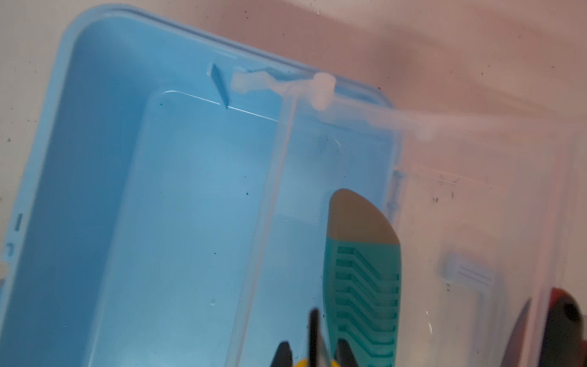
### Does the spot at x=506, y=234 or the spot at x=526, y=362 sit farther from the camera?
spot at x=506, y=234

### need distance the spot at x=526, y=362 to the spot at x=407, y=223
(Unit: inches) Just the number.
5.1

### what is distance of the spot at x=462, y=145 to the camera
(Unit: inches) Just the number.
8.6

